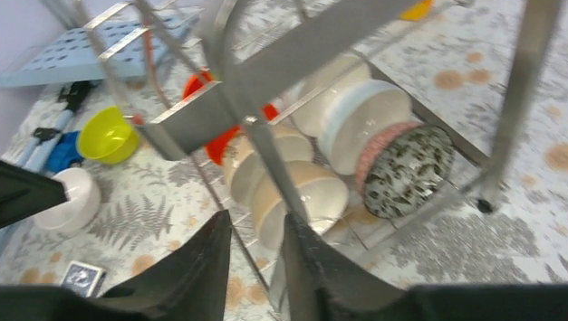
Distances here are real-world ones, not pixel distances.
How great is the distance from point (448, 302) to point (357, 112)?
1.335ft

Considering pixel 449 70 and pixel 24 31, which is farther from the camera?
pixel 24 31

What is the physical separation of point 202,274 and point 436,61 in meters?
0.609

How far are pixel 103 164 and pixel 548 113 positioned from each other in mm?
691

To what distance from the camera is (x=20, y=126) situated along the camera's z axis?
2.882ft

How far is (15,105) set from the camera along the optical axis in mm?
869

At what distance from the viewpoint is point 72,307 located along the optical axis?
0.032 meters

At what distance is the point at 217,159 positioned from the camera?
1.707 ft

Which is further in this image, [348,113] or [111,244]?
[111,244]

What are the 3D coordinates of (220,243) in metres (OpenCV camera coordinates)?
(-0.020, 0.026, 0.120)

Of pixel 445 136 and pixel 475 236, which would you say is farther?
pixel 475 236

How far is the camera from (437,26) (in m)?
0.651

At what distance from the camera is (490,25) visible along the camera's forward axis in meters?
0.623

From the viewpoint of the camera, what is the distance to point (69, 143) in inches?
27.45

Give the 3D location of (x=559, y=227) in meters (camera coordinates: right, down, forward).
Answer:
(0.304, 0.075, 0.448)

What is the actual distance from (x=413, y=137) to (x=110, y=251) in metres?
0.468

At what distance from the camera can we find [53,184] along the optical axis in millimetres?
372

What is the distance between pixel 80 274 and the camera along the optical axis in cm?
55.8

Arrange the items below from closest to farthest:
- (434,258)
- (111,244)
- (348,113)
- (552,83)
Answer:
(348,113) < (434,258) < (552,83) < (111,244)

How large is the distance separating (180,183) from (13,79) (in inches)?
18.57

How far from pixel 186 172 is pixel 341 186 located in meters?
0.297

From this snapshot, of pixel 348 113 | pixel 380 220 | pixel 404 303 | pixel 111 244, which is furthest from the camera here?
pixel 111 244

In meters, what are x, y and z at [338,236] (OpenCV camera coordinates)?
(0.069, 0.098, 0.507)
